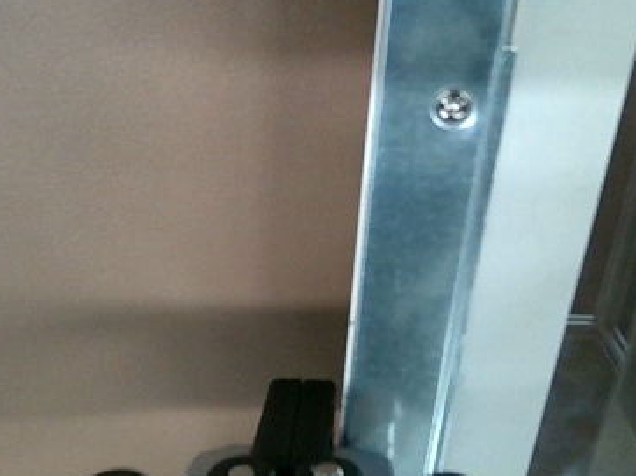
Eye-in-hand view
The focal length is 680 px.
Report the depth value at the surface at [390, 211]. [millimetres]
106 mm
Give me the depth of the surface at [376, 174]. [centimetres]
10.3 cm
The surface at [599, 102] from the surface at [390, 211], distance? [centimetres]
6.2 cm
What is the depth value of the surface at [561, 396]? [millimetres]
181 mm
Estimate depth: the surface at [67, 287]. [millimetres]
160 mm
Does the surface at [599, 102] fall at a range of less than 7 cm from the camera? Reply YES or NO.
NO
